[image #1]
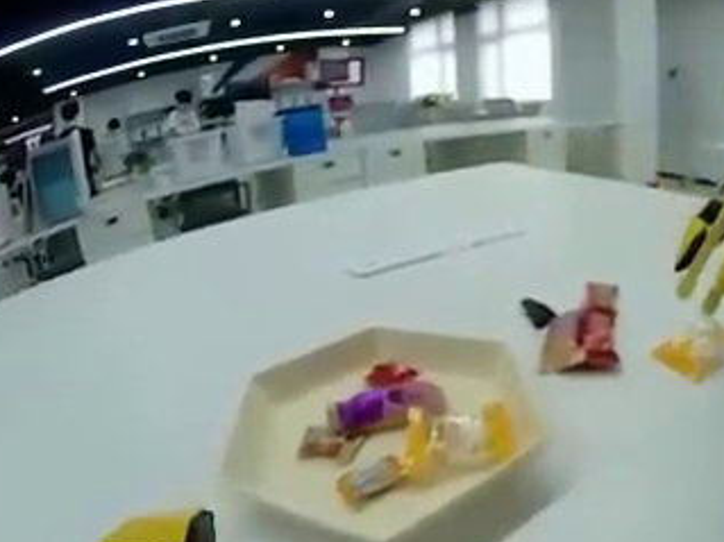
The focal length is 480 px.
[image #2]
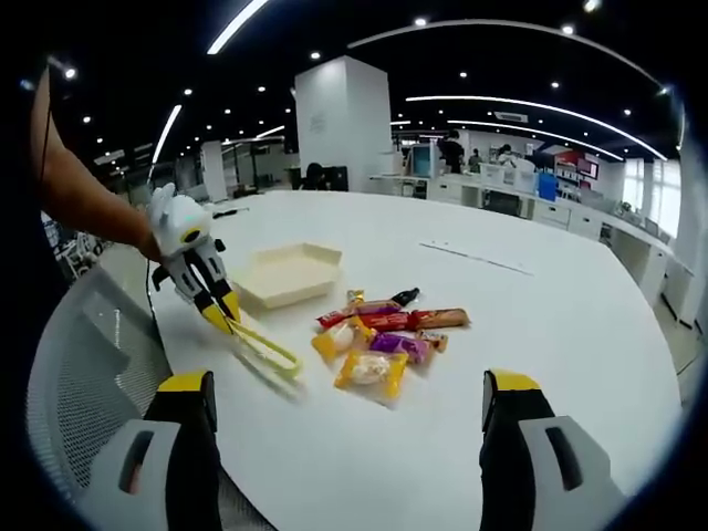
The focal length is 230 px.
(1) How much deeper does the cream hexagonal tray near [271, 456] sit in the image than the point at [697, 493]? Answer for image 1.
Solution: 0.10m
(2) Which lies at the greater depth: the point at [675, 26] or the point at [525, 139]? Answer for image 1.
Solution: The point at [675, 26]
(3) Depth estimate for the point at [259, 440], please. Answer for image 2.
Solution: 0.16m
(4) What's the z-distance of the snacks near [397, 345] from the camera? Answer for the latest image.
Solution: 0.25m
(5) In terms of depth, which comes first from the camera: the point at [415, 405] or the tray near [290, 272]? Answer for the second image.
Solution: The point at [415, 405]
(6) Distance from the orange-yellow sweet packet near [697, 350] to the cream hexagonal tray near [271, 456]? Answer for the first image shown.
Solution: 0.34m
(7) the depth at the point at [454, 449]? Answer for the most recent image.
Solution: 0.15m
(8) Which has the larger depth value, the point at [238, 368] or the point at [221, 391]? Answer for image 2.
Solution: The point at [238, 368]
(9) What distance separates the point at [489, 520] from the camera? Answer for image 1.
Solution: 0.23m
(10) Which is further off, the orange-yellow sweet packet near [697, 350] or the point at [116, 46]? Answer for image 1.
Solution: The point at [116, 46]
